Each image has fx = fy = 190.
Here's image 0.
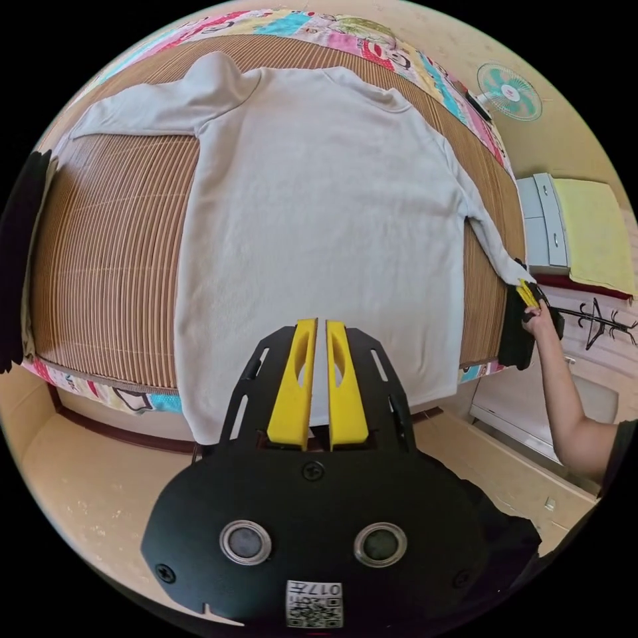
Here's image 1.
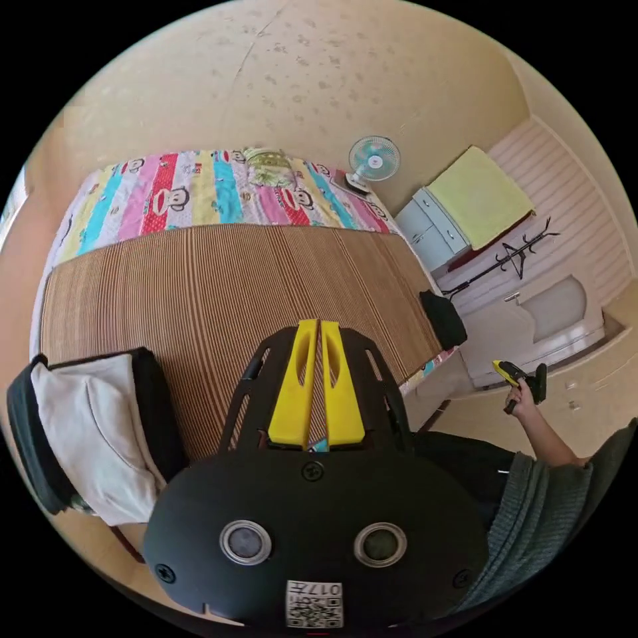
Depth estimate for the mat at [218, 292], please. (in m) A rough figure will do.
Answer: about 0.58 metres
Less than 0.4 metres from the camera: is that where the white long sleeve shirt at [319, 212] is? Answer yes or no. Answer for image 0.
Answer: yes
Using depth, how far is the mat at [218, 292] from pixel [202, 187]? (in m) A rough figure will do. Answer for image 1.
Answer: about 0.67 metres
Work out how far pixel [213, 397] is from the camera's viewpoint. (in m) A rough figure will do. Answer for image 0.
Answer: about 0.21 metres
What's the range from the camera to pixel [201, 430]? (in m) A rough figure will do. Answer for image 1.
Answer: about 0.41 metres
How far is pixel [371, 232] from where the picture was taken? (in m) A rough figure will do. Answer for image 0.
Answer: about 0.26 metres
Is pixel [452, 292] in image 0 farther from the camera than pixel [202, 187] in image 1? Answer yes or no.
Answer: no
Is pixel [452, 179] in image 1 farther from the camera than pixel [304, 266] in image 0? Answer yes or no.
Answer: yes
